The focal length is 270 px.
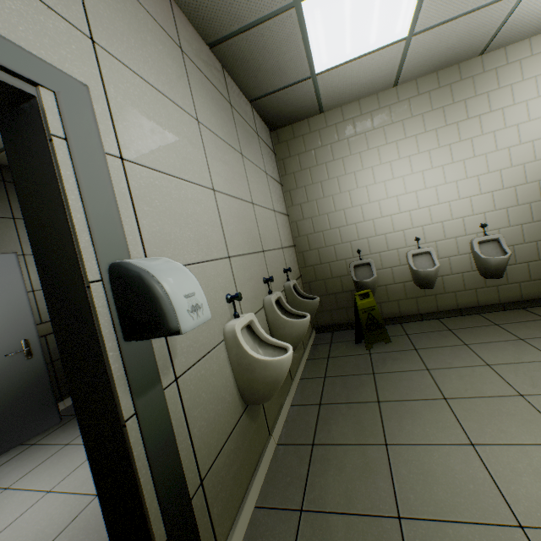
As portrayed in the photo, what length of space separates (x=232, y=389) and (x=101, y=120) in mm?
1494

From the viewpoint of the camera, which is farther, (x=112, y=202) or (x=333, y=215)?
(x=333, y=215)

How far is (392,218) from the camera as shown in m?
3.92

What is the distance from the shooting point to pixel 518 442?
162 centimetres

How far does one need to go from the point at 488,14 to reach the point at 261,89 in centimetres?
237

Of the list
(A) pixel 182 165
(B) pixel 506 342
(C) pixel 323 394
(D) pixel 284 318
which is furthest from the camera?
(B) pixel 506 342

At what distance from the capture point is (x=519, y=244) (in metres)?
3.54

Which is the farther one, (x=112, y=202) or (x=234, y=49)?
(x=234, y=49)

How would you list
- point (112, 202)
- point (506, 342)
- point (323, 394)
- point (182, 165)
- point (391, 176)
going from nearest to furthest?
point (112, 202) < point (182, 165) < point (323, 394) < point (506, 342) < point (391, 176)

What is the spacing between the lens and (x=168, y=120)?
60.6 inches

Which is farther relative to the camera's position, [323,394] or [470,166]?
[470,166]

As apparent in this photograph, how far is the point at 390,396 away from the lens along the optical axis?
7.63ft

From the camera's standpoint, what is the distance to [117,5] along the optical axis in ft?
4.30

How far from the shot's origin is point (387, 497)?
4.78 ft

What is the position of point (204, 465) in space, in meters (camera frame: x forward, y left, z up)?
(1.26, 0.31, -0.91)

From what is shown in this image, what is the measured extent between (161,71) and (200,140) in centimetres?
42

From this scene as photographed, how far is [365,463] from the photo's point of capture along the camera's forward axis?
67.1 inches

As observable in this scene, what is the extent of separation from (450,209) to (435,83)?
65.9 inches

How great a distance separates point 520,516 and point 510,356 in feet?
5.74

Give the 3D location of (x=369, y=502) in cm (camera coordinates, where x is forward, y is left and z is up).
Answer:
(145, -53, -124)

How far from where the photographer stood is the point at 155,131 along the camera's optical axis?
1.41 m

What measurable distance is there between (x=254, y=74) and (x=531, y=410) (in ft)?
12.2

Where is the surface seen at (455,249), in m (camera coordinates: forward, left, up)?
(3.75, -2.56, 0.29)
